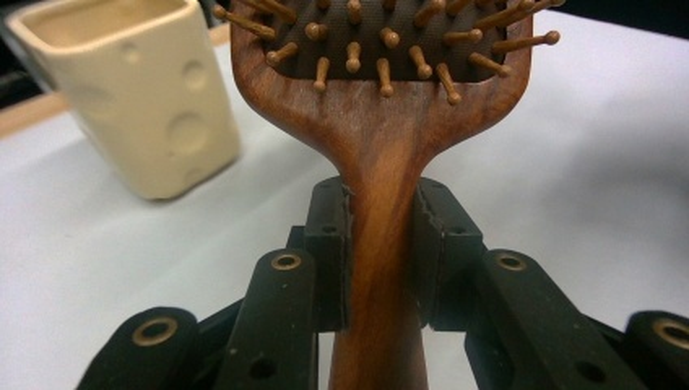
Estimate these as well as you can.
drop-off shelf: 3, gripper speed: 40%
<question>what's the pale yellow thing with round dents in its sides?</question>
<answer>a cup</answer>
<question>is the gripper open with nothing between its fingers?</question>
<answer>no, it's holding something</answer>
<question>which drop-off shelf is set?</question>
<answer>the drop-off shelf is 3.</answer>
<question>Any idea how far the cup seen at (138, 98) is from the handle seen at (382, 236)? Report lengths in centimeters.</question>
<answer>Approximately 17.2 centimeters</answer>
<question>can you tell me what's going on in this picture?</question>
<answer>a black gripper is holding a wooden hairbrush by its handle over a white surface, with a pale yellow cup off to the left.</answer>
